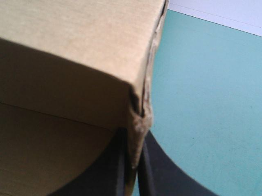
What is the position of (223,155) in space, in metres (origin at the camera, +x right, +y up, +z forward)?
(0.119, -0.086, 0.261)

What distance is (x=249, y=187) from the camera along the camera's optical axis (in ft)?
0.78

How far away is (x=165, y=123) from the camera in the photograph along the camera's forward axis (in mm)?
283

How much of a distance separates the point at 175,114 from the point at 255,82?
0.548ft

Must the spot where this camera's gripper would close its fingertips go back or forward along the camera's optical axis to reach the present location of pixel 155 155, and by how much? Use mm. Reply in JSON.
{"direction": "back", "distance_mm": 36}

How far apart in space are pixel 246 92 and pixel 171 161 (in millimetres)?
307

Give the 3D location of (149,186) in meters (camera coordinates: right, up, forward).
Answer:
(0.006, -0.031, 0.065)

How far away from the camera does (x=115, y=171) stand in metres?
0.07

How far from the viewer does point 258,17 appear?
1.628ft

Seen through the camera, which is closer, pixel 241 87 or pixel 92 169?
pixel 92 169

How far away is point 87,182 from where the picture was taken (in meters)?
0.07

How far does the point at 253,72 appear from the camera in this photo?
367 millimetres

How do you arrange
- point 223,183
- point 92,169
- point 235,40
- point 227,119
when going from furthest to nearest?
point 235,40, point 227,119, point 223,183, point 92,169

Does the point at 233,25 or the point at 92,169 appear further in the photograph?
the point at 233,25

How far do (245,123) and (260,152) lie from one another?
0.04 m

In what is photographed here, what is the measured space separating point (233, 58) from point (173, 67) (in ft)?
0.40

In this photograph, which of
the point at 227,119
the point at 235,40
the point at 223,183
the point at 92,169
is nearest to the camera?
the point at 92,169

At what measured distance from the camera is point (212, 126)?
287 mm

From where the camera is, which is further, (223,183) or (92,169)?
(223,183)

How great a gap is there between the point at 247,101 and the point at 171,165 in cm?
29.6

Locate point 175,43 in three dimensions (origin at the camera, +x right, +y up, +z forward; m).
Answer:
(0.089, 0.090, 0.401)

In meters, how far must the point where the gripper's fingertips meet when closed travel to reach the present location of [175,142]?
0.16

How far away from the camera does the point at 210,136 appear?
27.7cm

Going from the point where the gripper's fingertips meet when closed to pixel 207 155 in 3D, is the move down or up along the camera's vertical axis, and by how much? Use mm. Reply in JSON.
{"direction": "down", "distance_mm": 53}

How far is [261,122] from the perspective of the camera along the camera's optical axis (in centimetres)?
30.0

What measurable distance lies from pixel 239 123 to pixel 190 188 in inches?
10.65

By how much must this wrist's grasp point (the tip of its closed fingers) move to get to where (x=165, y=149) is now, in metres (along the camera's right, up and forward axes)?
(0.044, -0.046, 0.137)
